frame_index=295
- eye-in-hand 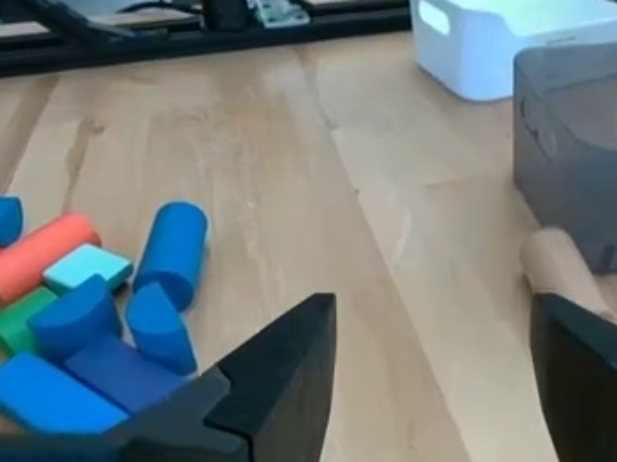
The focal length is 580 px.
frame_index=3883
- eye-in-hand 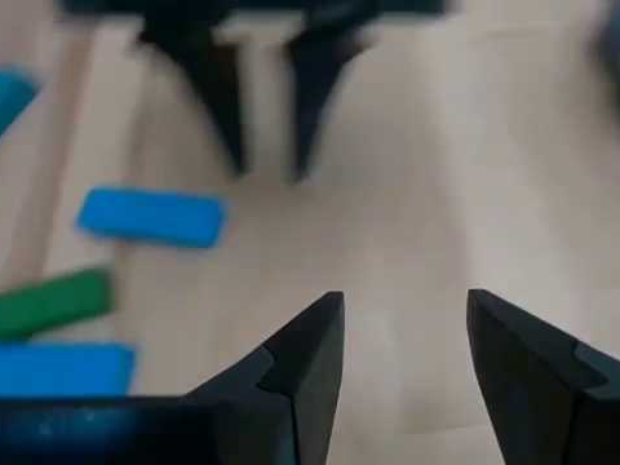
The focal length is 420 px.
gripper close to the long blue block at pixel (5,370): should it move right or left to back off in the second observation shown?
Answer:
right
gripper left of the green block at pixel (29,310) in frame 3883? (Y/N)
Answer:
N
